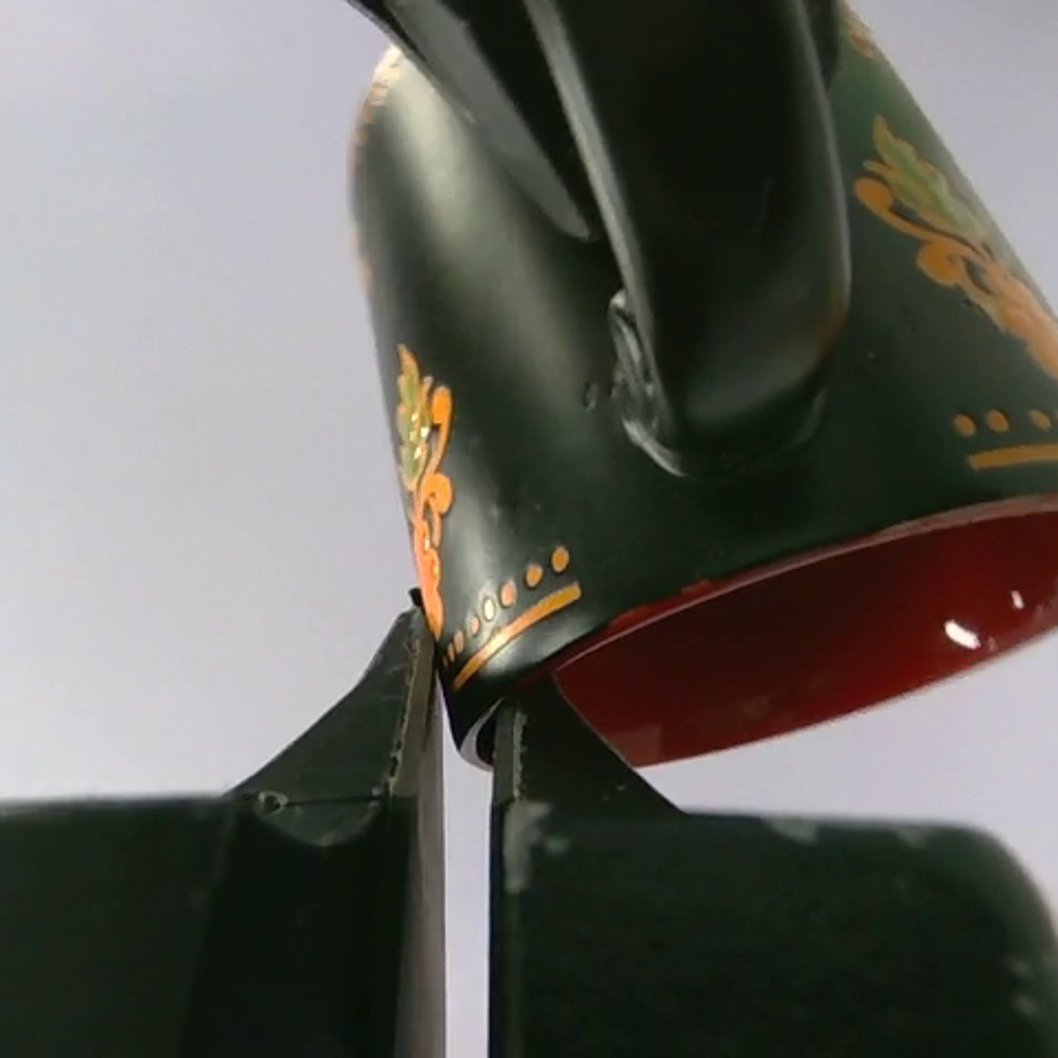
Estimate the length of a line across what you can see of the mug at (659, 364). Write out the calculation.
Physical span ~ 9.2 cm
Edges: (391, 432), (1026, 273)
Span in the image = sqrt((1026 - 391)**2 + (432 - 273)**2) = 655 px
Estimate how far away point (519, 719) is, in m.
0.098
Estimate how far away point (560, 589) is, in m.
0.101
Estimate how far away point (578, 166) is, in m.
0.094
